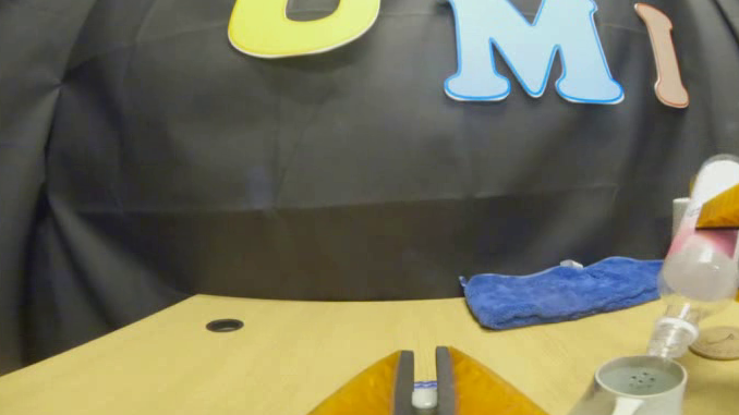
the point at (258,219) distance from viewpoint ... 62.7 centimetres
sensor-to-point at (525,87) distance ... 59.2 centimetres
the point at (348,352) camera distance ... 40.6 centimetres
